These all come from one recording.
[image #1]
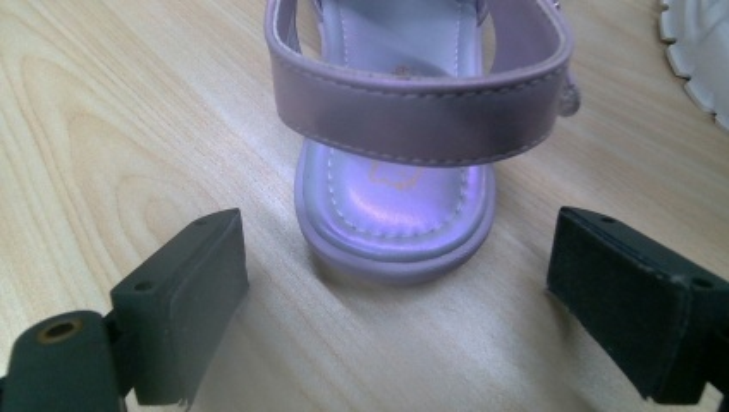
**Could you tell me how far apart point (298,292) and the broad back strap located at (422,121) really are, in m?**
0.062m.

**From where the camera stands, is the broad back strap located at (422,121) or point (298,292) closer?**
The broad back strap located at (422,121).

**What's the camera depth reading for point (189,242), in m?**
0.073m.

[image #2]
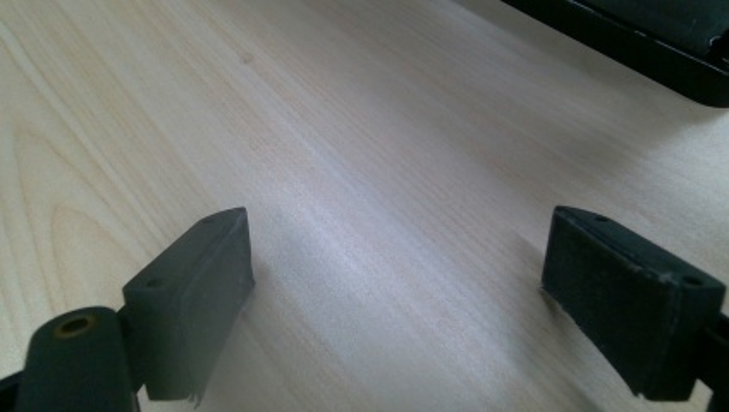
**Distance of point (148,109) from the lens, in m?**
0.134m.

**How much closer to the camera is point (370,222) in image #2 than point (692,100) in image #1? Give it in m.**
0.021m.

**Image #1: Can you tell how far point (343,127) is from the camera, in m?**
0.063m.

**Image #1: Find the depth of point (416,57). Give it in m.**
0.125m.

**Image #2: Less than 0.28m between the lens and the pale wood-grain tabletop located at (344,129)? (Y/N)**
Y.

